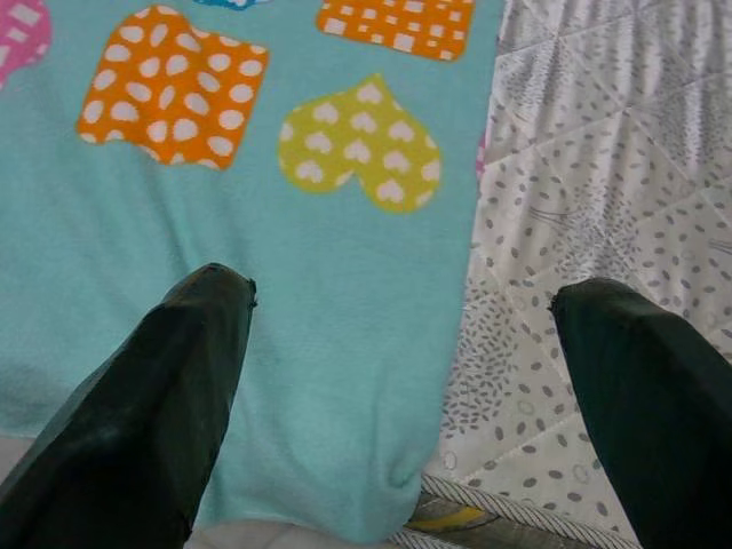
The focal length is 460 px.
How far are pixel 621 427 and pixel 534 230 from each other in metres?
0.303

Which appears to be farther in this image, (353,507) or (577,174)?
(577,174)

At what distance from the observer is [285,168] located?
352 millimetres

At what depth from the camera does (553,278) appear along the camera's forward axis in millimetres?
350

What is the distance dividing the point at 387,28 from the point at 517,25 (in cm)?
12.7

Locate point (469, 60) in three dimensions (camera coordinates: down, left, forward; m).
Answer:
(-0.187, -0.090, 0.411)

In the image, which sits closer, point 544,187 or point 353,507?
point 353,507

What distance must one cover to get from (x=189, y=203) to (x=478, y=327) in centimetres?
22.3

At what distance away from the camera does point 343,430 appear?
28.6cm

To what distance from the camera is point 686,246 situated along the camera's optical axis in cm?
36.9

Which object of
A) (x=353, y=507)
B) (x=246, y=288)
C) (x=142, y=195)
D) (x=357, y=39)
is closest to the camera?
(x=246, y=288)

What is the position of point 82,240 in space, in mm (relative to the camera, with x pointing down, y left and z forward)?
(-21, 192, 314)

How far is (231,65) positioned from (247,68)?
0.52 inches

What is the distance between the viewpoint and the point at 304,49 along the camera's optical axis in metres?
0.397

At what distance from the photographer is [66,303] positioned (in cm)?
29.6

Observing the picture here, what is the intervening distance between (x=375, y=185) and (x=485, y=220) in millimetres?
89

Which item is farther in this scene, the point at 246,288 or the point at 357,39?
the point at 357,39

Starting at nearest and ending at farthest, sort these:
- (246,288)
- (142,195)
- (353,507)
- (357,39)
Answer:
(246,288), (353,507), (142,195), (357,39)

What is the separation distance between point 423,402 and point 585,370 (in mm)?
219

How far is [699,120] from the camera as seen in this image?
0.420m

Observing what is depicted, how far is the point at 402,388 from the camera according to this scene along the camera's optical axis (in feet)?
0.985

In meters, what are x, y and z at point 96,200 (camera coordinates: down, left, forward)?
(-0.049, 0.190, 0.326)

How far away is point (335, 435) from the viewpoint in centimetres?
28.5
